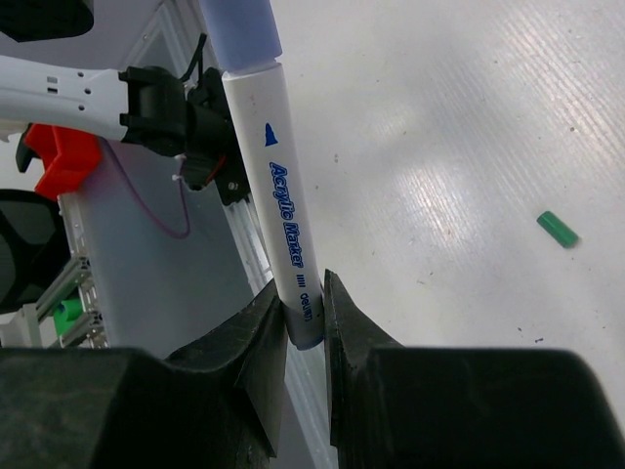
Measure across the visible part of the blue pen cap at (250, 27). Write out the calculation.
Real size ~ 1.3 cm
Opposite edges: (210, 38), (274, 21)
Size in pixels = sqrt((274 - 210)**2 + (38 - 21)**2) = 66 px
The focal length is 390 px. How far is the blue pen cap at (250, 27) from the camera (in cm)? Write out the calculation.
Distance from the camera = focal length * real size / size in pixels = 390 * 1.3 / 66 = 7.7 cm
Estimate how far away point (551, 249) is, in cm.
30.7
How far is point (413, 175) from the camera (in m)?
0.378
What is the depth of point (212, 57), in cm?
55.9
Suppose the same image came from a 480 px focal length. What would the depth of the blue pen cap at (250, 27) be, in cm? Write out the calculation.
Distance from the camera = focal length * real size / size in pixels = 480 * 1.3 / 66 = 9.5 cm
